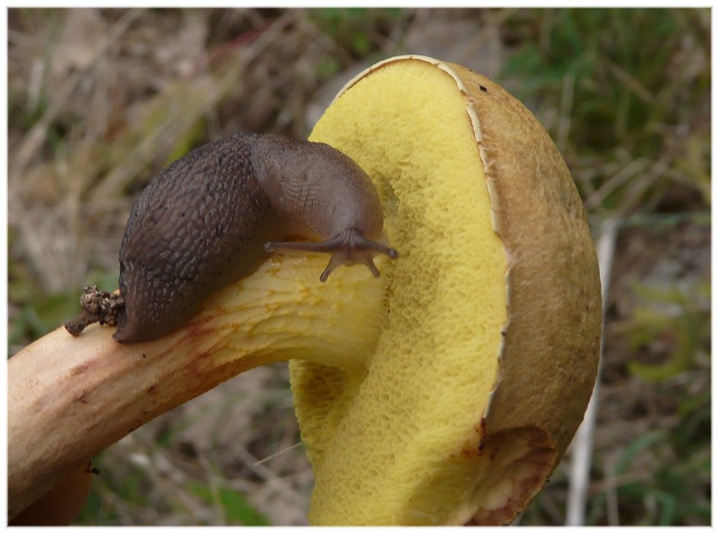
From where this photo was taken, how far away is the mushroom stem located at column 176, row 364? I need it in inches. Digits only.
6.1
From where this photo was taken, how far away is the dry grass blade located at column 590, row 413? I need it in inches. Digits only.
9.1
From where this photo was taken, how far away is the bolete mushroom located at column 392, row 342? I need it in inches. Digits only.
6.2
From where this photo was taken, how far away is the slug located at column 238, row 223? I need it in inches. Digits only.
5.8
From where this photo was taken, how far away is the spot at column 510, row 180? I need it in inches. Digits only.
5.6
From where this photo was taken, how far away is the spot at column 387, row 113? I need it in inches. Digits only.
6.2
